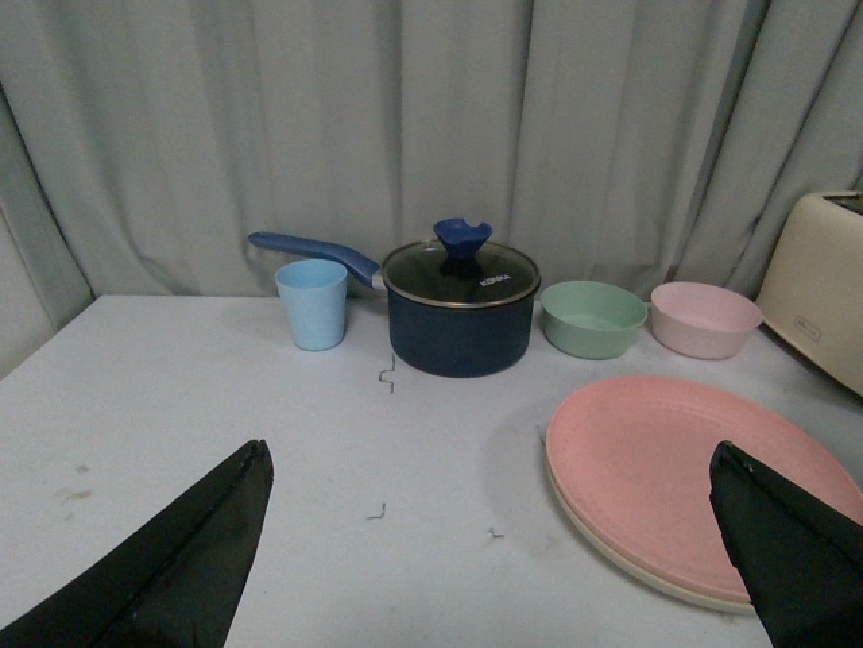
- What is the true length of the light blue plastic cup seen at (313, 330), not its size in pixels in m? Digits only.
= 0.101
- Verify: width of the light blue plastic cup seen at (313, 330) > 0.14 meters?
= nope
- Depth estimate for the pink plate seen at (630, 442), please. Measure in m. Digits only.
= 0.464
